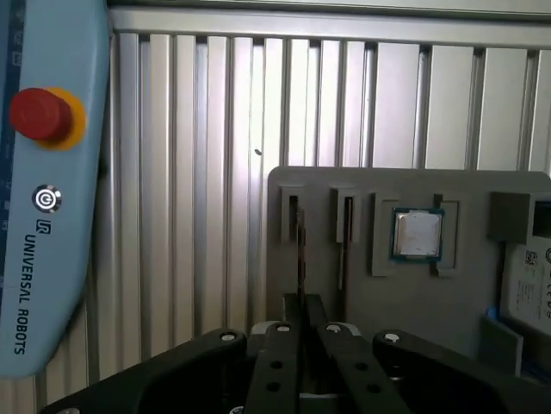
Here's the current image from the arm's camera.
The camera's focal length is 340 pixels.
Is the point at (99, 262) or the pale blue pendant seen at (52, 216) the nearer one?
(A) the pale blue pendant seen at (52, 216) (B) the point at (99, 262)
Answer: A
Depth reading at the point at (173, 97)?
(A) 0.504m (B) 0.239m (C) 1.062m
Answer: B
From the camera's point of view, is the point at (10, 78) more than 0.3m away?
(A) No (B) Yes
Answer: A
